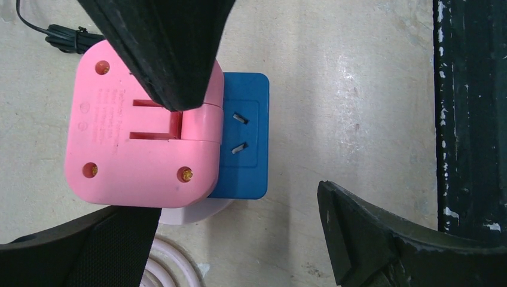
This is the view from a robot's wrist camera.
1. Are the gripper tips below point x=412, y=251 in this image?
No
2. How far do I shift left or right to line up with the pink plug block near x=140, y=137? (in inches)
Left: 1.5 in
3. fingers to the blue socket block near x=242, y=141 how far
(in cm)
~4.2 cm
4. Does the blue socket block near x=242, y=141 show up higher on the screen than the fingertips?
Yes
